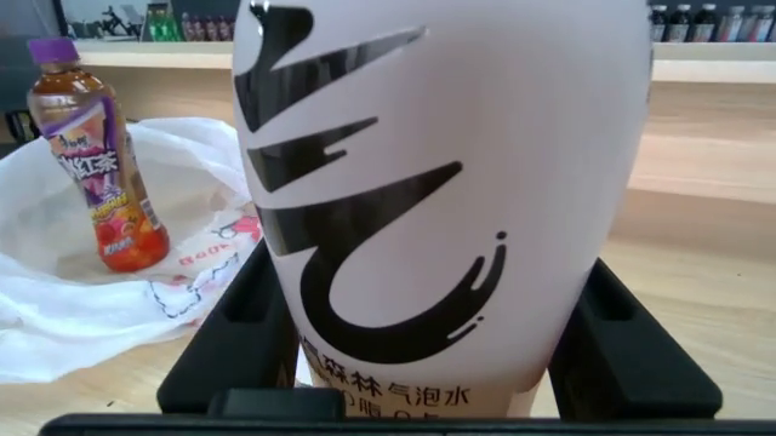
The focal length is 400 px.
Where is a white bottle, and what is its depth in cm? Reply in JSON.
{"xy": [449, 193], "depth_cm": 5.6}
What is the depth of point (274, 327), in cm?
7.9
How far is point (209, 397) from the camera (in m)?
0.064
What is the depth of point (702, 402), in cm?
6.4
